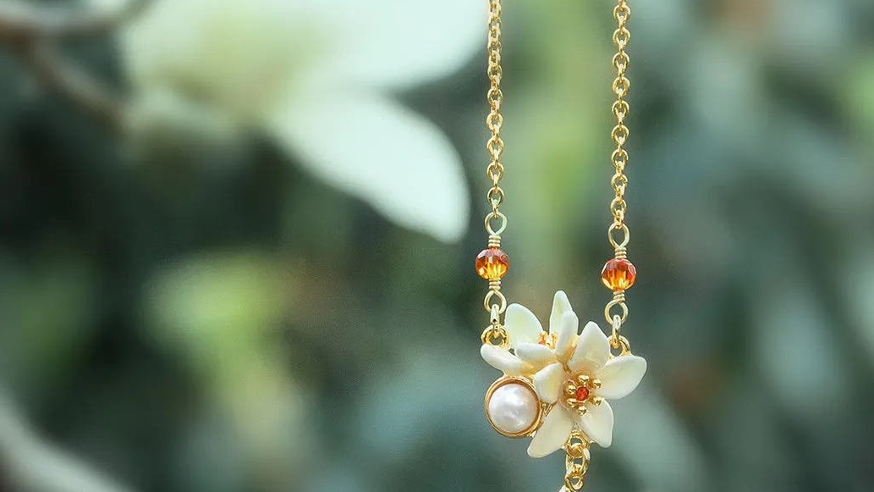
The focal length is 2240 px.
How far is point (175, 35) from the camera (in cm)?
37.6
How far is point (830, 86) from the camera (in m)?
0.505
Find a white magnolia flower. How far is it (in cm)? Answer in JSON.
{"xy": [278, 1], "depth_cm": 37.4}
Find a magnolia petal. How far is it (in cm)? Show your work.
Position in the image: (378, 157)
Opposite edges: (281, 105), (468, 208)
Span in the image = √((468 − 281)² + (208 − 105)²) = 213 px
Actual span ≈ 3.5 cm
Depth = focal length × actual span ÷ span in the image = 2240 × 3.5 ÷ 213 = 36.8 cm
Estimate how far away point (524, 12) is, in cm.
50.4
